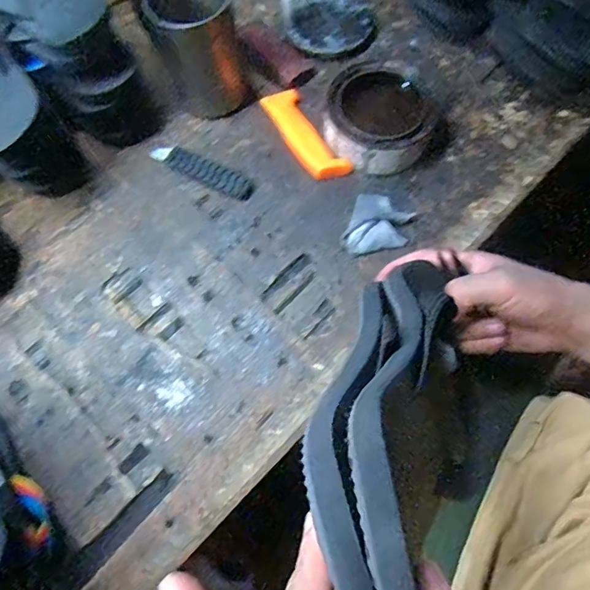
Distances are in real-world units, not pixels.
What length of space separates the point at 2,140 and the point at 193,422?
279 millimetres

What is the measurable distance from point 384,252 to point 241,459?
0.221m

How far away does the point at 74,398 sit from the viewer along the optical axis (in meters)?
0.419

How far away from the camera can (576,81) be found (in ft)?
1.593

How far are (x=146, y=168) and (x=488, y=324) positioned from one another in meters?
0.358

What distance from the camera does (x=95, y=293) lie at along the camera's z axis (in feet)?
1.486

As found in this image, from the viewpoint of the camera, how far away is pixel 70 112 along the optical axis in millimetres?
471

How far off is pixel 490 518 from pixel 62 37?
533mm

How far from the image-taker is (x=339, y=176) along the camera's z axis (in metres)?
0.485

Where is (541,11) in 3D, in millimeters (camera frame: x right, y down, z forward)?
(227, -261, 450)

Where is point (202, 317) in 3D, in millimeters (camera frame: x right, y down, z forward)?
(-83, 21, 438)

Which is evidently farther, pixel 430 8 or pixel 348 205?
pixel 430 8

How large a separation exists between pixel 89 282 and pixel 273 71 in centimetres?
28.8

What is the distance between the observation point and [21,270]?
46.2 cm

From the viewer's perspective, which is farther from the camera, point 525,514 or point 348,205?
point 348,205

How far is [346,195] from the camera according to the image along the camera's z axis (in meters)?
0.476

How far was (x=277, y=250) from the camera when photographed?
0.463m

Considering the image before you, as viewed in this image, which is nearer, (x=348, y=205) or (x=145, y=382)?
(x=145, y=382)

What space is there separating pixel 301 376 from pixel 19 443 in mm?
236

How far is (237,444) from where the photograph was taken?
0.397 metres

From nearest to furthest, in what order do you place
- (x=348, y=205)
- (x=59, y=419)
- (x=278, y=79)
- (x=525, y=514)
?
(x=525, y=514) → (x=59, y=419) → (x=348, y=205) → (x=278, y=79)

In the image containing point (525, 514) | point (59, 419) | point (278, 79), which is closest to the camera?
point (525, 514)

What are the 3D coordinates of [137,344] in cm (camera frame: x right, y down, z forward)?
(-14.0, 4.4, 43.5)
